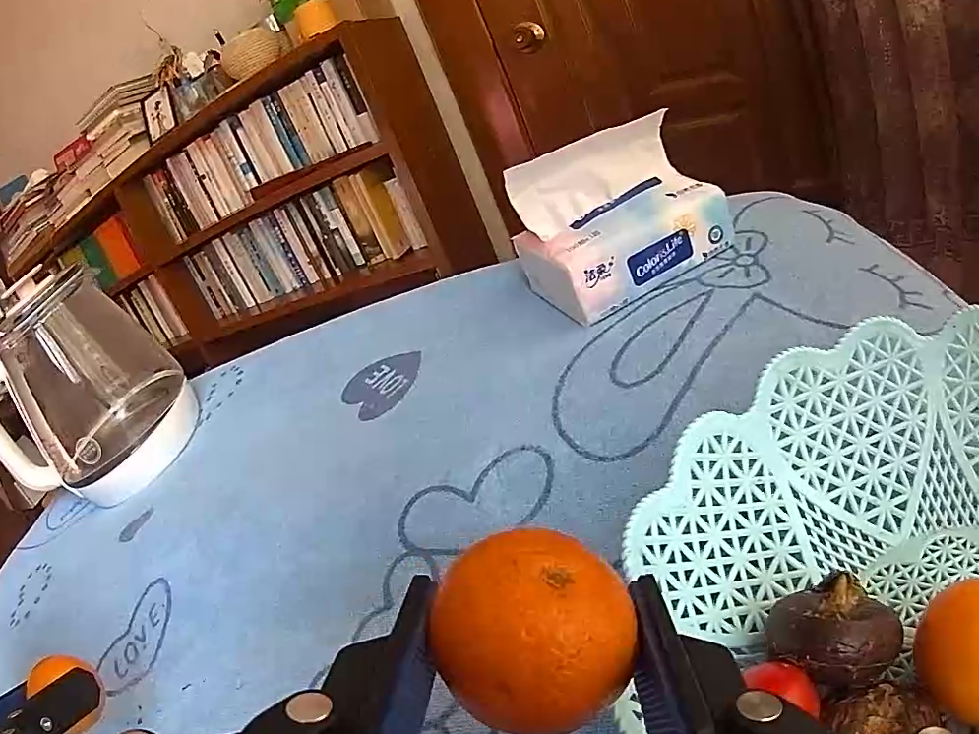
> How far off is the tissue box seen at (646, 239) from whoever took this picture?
35.6 cm.
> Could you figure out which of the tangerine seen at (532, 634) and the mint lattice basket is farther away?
The mint lattice basket.
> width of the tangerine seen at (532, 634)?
3.5 cm.
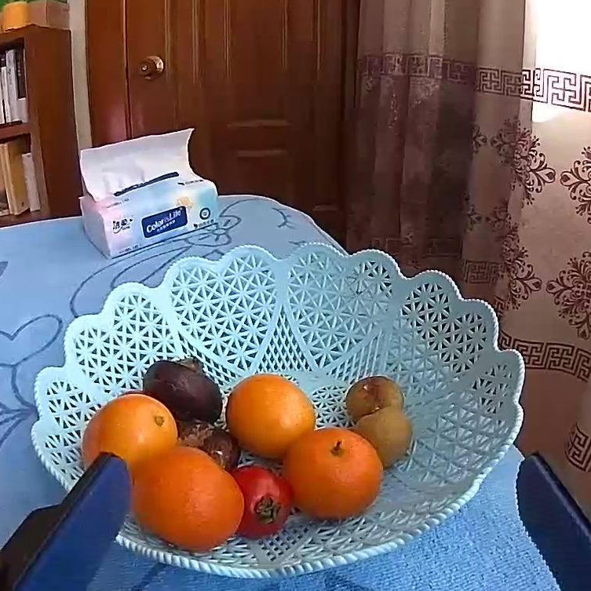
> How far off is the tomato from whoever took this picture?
17.1 cm.
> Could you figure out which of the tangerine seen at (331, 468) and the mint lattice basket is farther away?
The mint lattice basket.
